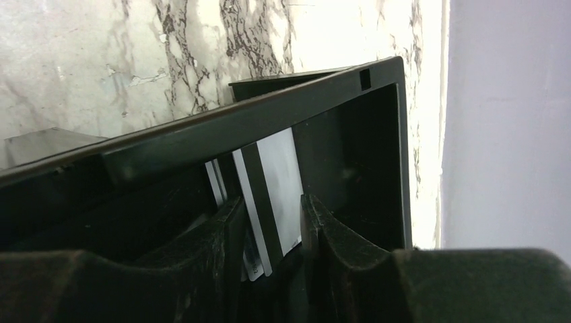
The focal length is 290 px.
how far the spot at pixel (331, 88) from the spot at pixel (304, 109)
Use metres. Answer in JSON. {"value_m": 0.014}
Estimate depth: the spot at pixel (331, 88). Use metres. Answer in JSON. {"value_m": 0.091}
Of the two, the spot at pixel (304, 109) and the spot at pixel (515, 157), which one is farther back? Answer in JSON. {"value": "spot at pixel (515, 157)"}
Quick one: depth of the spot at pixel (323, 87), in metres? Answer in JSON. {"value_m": 0.088}
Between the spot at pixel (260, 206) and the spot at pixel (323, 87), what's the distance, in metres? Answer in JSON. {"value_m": 0.087}
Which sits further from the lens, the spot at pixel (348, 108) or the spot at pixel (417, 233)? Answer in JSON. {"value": "spot at pixel (417, 233)"}
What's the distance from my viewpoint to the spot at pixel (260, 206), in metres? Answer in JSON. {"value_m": 0.158}
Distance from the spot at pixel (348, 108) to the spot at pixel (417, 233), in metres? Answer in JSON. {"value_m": 0.306}
